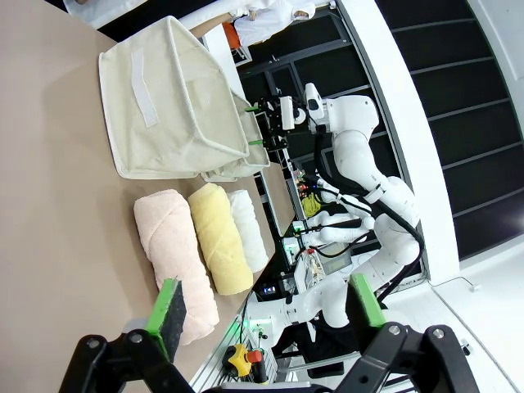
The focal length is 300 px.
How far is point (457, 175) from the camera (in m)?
3.578
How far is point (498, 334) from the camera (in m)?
2.061
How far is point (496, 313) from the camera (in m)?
2.357
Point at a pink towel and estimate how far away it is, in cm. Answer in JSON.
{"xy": [176, 246], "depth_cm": 37.6}
